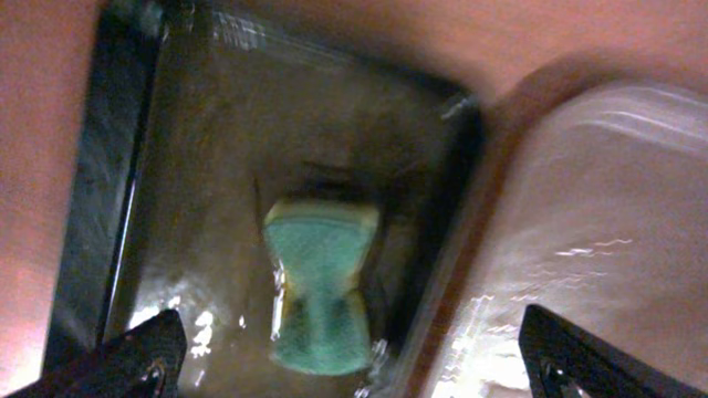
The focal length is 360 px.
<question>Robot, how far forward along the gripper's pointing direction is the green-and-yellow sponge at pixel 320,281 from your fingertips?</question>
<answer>Measured along the approach axis, the fingertips are short of the green-and-yellow sponge at pixel 320,281 by 8.0 cm.</answer>
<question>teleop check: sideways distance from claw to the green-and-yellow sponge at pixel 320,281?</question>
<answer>The left/right gap between the gripper fingers and the green-and-yellow sponge at pixel 320,281 measures 1.7 cm to the left.</answer>
